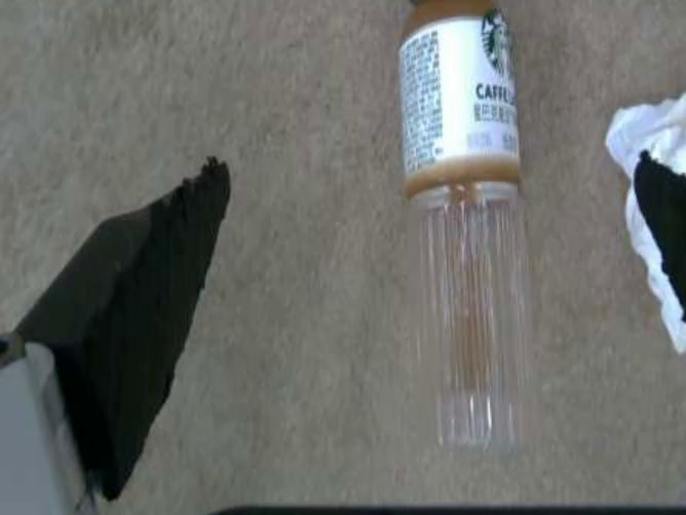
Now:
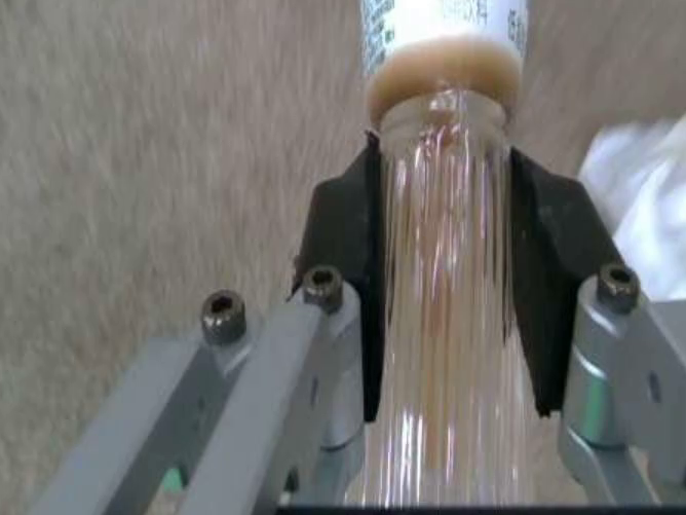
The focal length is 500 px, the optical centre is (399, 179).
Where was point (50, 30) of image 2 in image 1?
[187, 54]
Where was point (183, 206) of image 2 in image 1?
[294, 183]
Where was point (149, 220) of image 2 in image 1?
[269, 195]
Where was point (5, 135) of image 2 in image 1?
[159, 136]
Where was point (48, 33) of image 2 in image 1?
[186, 57]
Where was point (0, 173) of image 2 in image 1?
[157, 165]
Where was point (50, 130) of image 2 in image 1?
[192, 130]
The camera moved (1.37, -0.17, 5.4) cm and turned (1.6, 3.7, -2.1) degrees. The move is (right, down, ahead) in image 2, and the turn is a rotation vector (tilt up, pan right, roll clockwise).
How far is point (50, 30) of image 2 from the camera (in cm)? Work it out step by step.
In image 1: (187, 54)
Lens distortion: small, but non-square pixels can throw off triangulation
Depth by eye ≈ 19.1 cm
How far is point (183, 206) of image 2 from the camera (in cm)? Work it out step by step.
In image 1: (294, 183)
Lens distortion: small
Corrected for the turn = (294, 183) rotated by (-1.6, -3.7, 2.1) degrees = (259, 193)
Shift in x = 259 - 183 = 76 px
Pixels from centre = 259 - 399 = -140 px
Depth = (focal length × move right - pixels from centre × move ahead) / shift = (500 × 1.37 - (-140) × 5.4) / 76 = (685 - (-756)) / 76 = 1441 / 76 = 19.0 cm
